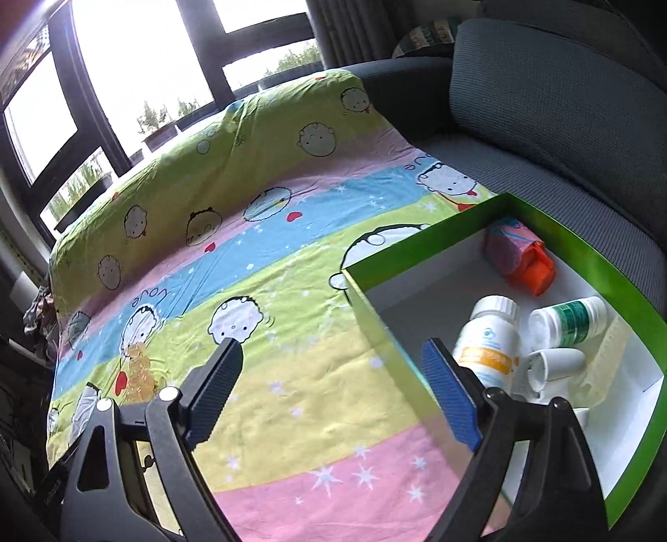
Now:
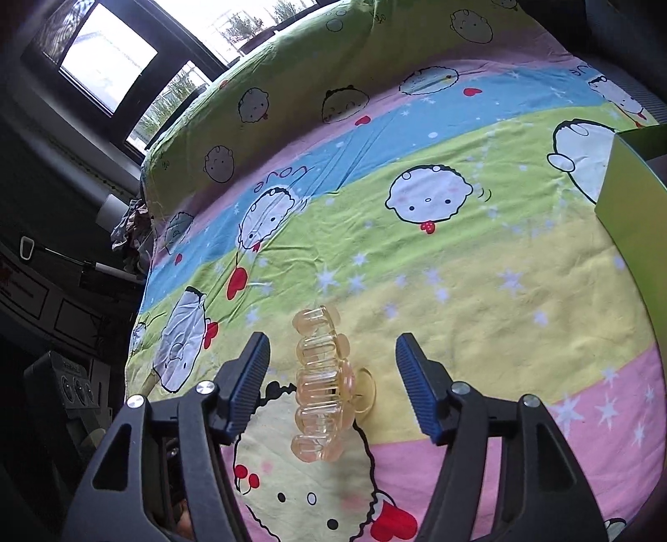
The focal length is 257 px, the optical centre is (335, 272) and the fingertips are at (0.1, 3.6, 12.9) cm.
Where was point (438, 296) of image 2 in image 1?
[231, 399]
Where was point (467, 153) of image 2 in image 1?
[267, 284]
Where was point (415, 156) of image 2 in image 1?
[233, 288]
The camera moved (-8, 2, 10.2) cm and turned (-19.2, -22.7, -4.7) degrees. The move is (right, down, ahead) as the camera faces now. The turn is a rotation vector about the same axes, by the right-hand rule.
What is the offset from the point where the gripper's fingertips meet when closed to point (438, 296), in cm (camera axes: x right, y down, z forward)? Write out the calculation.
In image 1: (231, 399)
Lens distortion: too large to triangulate
Depth ≈ 16.3 cm
Right of the camera ≈ 7.0 cm
Down from the camera ≈ 1.6 cm
Offset = (right, down, depth) − fingertips = (7.0, 1.6, 16.3) − (0.1, 3.6, 12.9) = (6.9, -2.0, 3.4) cm
If I closed now, would that point be between the fingertips? no
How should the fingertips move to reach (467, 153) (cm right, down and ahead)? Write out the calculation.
In image 1: (267, 284)
Lens distortion: too large to triangulate
Depth ≈ 19.9 cm
Right of the camera ≈ 12.5 cm
Down from the camera ≈ -11.3 cm
Offset = (right, down, depth) − fingertips = (12.5, -11.3, 19.9) − (0.1, 3.6, 12.9) = (12.4, -14.9, 7.0) cm
If I closed now, would that point be between the fingertips? no
